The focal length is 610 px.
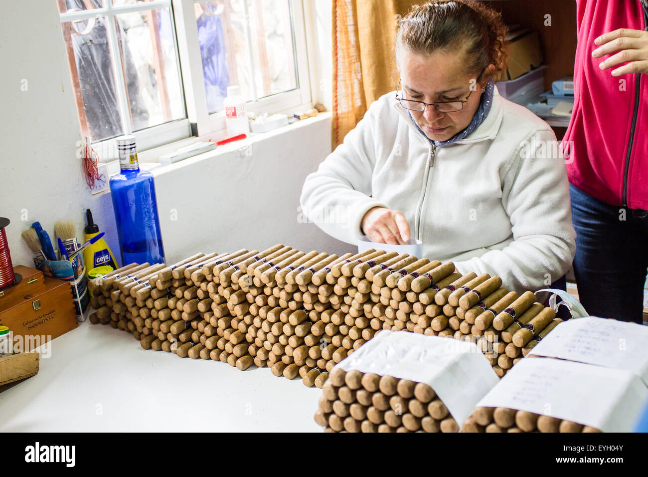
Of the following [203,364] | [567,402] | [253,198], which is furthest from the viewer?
[253,198]

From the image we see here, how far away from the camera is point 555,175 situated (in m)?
1.54

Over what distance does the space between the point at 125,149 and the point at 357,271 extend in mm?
813

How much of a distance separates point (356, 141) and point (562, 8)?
156cm

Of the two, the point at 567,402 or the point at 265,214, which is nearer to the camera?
the point at 567,402

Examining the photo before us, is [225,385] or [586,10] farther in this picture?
[586,10]

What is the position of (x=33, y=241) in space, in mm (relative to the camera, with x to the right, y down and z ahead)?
(-772, 7, 1627)

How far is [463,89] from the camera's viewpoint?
1.47 metres

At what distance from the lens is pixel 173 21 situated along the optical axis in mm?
2162

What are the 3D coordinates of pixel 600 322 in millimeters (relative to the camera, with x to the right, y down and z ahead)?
(477, 144, 1055)

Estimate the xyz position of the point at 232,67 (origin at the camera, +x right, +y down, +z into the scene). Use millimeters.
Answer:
(-367, -685, 2459)

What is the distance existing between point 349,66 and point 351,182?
0.87 m

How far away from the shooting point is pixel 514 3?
2.89 m

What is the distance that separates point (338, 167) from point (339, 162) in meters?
0.02

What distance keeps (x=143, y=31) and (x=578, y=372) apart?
5.91 feet

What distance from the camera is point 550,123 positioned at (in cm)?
267

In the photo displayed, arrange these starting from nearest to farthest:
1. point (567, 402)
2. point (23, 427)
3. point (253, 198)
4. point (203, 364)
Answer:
point (567, 402), point (23, 427), point (203, 364), point (253, 198)

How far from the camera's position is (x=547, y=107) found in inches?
107

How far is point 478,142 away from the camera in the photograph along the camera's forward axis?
1619 mm

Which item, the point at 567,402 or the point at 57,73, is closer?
the point at 567,402

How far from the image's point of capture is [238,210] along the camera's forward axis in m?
2.25

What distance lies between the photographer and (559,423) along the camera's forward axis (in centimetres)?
82
